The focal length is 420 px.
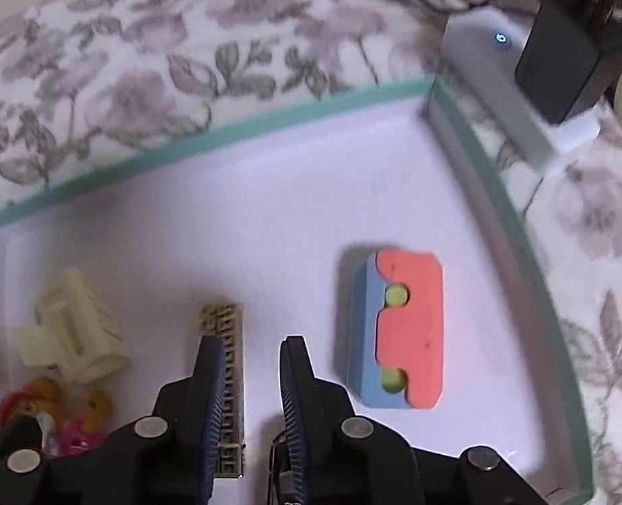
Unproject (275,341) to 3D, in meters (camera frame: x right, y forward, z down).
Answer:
(-0.016, 0.193, 0.042)

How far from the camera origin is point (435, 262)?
182 mm

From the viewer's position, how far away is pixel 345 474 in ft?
0.23

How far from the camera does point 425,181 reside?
21.8 cm

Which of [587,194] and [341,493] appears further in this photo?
[587,194]

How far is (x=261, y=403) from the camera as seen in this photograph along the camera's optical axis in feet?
0.60

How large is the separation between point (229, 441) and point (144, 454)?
4.16 inches

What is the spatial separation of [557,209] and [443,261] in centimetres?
8.3

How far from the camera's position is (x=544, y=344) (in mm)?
173

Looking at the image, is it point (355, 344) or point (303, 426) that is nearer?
point (303, 426)

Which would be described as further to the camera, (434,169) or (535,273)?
(434,169)

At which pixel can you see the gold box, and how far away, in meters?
(225,324), 0.183 meters

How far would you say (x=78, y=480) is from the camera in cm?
6.2

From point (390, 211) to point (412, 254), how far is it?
0.125 feet

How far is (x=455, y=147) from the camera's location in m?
0.21

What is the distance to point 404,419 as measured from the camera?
178 millimetres

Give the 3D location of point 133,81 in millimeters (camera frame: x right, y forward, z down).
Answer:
(-123, 258, -122)

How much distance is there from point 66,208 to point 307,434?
20.4 cm
